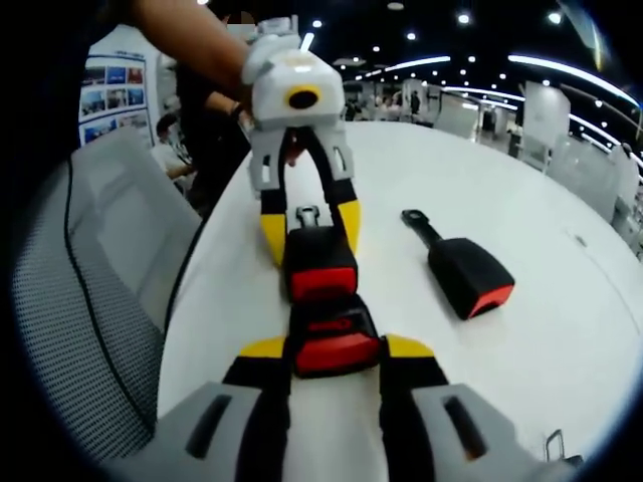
Question: From the camera's viewpoint, is the spot at pixel x=420, y=283 closer in than the spot at pixel x=307, y=425?
Answer: no

Question: Let me check the distance from the spot at pixel x=292, y=396 to the spot at pixel x=179, y=149.
Answer: 119.4 centimetres

Question: How far is the spot at pixel x=292, y=396 from me, looking through this camera?
Answer: 10.0 centimetres

